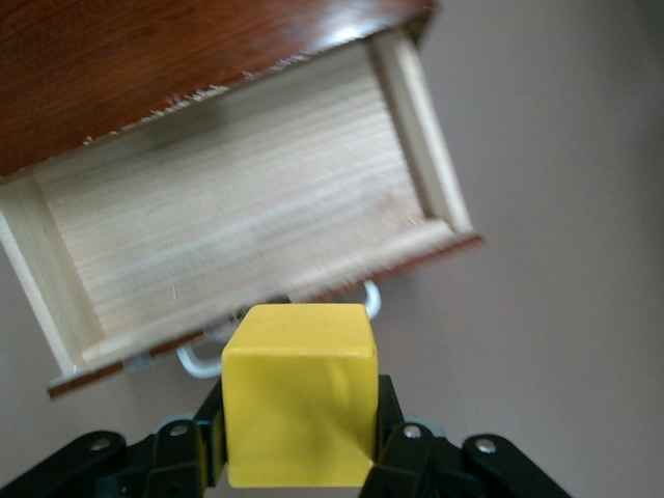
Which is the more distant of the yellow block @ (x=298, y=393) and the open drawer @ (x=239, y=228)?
The open drawer
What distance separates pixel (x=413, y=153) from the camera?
13.0 inches
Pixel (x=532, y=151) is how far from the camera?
18.2 inches
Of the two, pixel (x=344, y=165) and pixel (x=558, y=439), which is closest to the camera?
Pixel (x=344, y=165)
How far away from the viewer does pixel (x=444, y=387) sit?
18.7 inches
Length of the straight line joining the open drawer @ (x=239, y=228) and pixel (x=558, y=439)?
17.9 inches
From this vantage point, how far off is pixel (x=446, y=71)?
17.9 inches
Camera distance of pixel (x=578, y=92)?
18.0 inches
